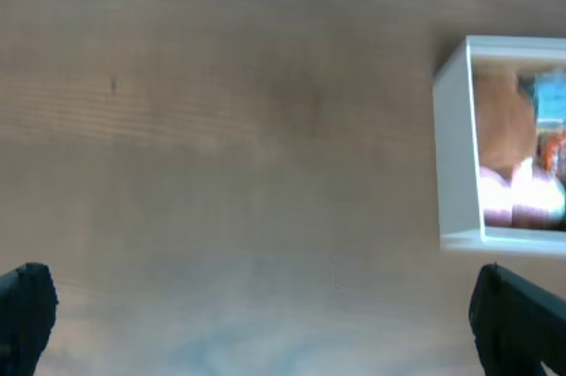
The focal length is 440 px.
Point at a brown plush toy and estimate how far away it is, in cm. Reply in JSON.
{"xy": [503, 106], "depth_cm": 42.3}
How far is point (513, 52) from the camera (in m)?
0.43
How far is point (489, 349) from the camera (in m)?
0.08
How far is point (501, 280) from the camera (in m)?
0.08
